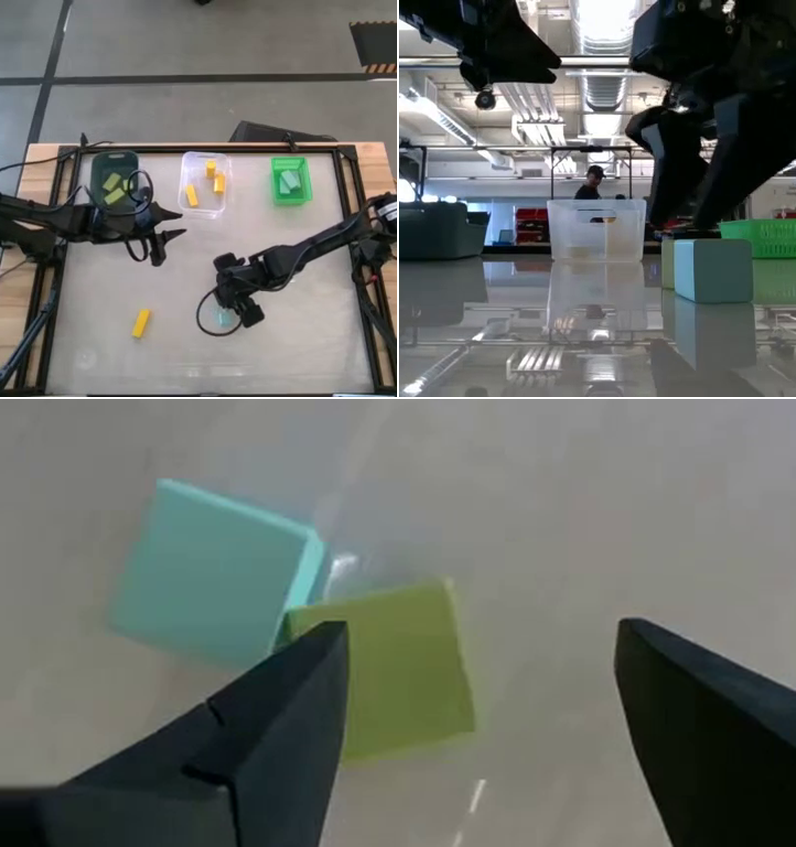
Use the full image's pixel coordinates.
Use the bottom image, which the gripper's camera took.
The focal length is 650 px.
How far is the yellow-green cube near (395, 669) from my fingertips?
A. 0.027 m B. 0.014 m C. 0.007 m
A
Determine whether the teal-mint cube near (214, 574) is within 0.1 m of the end-effector fingertips.
A. Yes B. No
A
